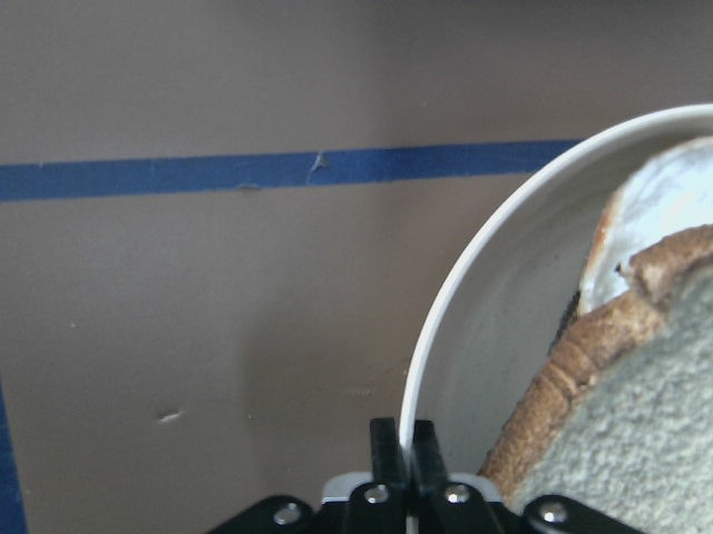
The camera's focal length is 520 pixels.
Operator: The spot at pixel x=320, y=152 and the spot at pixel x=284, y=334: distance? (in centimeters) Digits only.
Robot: 5.9
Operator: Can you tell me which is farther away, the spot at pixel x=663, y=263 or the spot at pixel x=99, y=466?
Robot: spot at pixel x=99, y=466
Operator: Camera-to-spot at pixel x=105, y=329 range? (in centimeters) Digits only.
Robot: 15.6
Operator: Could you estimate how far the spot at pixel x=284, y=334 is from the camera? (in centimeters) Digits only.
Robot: 16.6
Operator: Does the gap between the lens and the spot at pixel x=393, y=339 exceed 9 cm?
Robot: Yes
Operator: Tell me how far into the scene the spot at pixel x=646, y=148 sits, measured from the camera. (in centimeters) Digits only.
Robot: 15.4
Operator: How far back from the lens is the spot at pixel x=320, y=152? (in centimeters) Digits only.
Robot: 15.8
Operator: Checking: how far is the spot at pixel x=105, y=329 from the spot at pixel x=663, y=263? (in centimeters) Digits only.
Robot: 16.2
